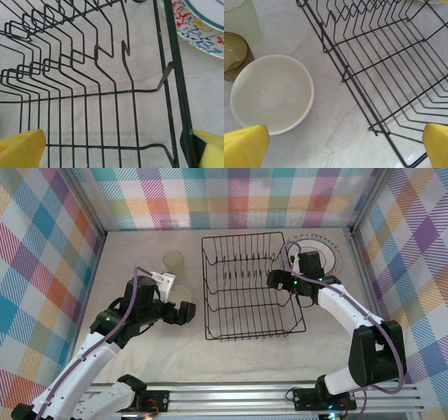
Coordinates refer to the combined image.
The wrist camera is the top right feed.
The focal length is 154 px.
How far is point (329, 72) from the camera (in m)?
0.341
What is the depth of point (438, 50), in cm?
43.3
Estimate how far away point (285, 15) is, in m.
0.373
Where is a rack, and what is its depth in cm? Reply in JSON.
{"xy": [386, 58], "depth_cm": 38.3}
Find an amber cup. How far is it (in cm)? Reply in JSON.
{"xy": [233, 56], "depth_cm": 29.2}
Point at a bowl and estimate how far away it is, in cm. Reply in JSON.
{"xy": [272, 93], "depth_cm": 29.4}
